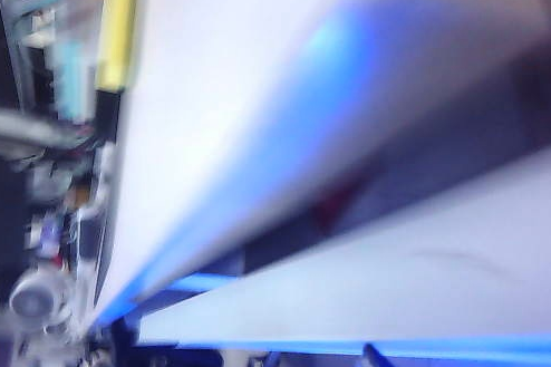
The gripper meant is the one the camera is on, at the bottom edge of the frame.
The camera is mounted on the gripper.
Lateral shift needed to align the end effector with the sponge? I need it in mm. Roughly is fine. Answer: Left: 90 millimetres.
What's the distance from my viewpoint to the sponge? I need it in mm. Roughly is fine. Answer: Approx. 507 millimetres.
